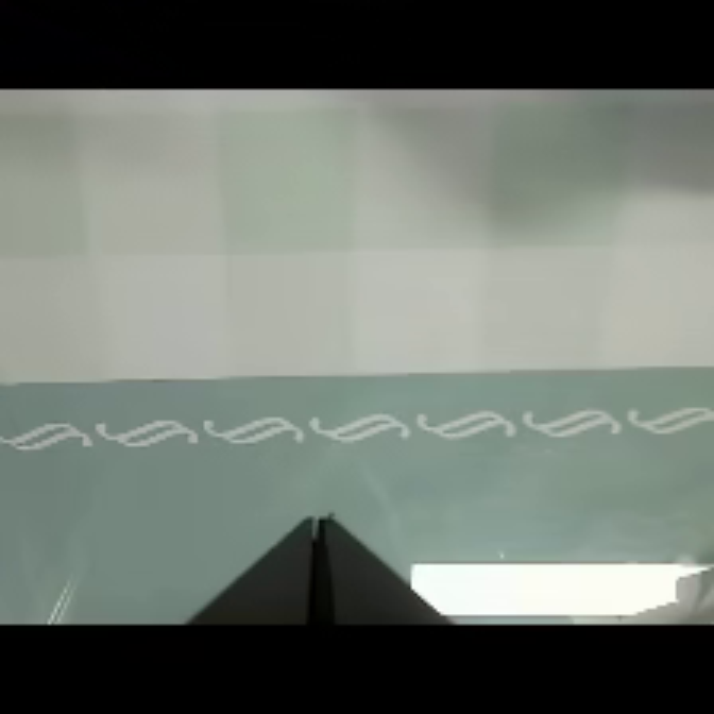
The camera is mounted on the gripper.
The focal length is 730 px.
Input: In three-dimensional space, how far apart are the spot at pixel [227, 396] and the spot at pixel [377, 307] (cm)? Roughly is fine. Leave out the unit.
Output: 6
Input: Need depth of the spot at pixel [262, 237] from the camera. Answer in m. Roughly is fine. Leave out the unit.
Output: 0.23
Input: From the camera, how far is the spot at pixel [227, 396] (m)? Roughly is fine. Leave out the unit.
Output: 0.25
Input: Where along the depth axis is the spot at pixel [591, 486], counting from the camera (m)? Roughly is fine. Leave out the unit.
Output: 0.27
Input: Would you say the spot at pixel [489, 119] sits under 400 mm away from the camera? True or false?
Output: true
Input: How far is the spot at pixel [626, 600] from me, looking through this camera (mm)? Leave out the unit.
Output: 287
